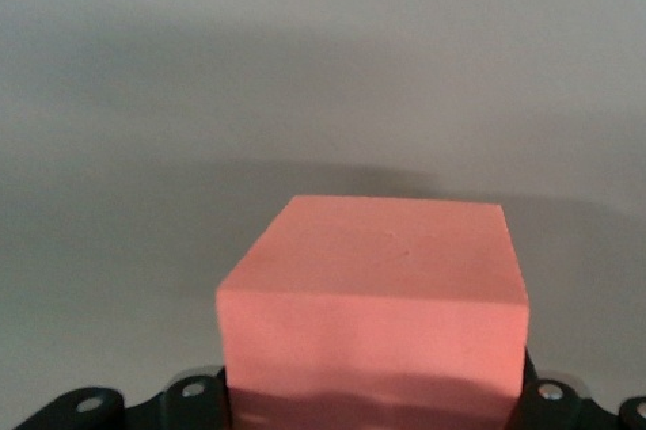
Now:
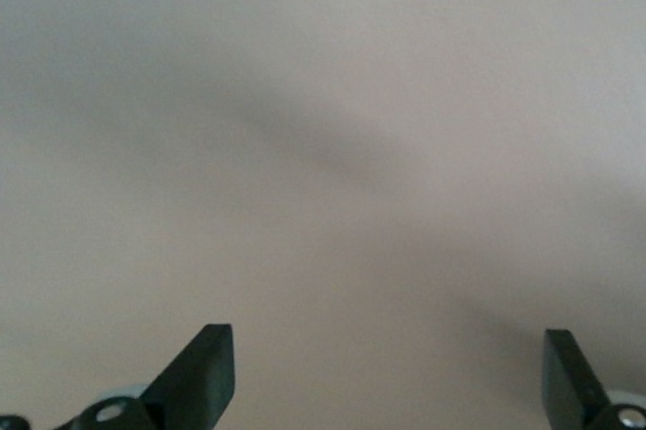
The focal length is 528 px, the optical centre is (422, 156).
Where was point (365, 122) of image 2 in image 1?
out of view
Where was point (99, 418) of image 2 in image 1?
on the gripper
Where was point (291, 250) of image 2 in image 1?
out of view
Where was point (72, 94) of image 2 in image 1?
out of view
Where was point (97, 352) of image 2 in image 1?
out of view
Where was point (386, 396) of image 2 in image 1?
[198, 42]
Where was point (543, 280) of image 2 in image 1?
out of view
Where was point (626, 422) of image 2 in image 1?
on the gripper
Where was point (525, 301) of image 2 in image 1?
out of view
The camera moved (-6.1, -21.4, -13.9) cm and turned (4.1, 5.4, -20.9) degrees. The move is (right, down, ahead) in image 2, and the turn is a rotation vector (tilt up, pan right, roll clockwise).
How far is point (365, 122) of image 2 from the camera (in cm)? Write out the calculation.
Same point in image 1: out of view, so can't triangulate
Depth ≈ 29.7 cm
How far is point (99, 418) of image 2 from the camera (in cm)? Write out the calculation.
Same point in image 1: it moves with the camera, so can't triangulate
Depth ≈ 10.1 cm
